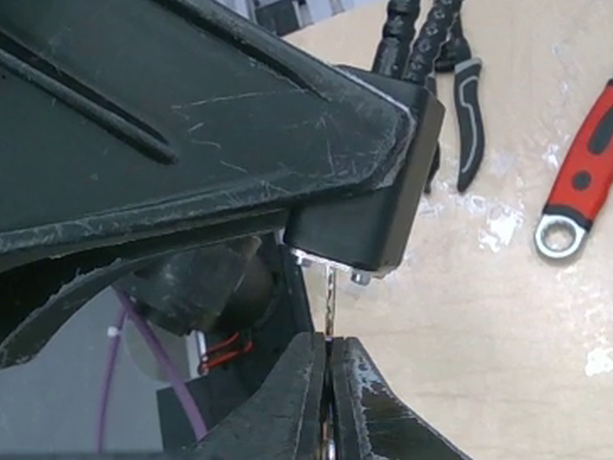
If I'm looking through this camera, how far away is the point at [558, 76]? ~52.5 centimeters.
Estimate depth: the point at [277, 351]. ~52.8 centimeters.
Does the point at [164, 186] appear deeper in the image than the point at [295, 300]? No.
